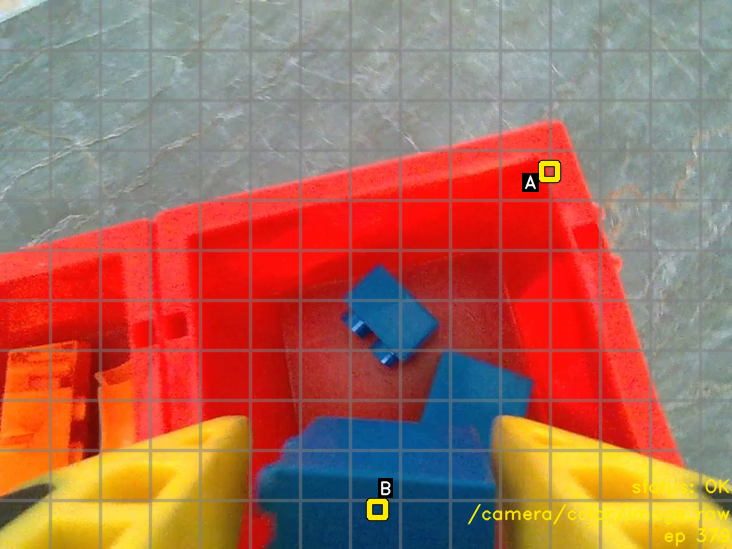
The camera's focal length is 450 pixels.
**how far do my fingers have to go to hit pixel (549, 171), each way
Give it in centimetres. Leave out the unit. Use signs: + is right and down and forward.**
[4.7, -4.4, 5.0]

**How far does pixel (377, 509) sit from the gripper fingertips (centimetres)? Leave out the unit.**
1.9

